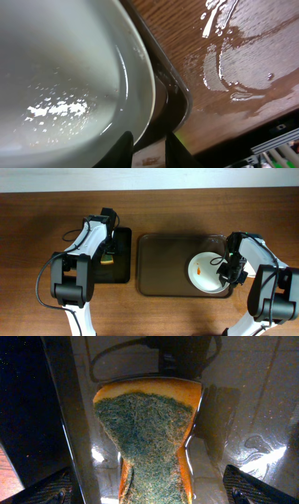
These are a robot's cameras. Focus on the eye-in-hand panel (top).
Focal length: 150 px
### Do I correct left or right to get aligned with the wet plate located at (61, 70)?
Left.

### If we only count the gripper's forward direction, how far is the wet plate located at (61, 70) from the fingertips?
Roughly 0.008m.

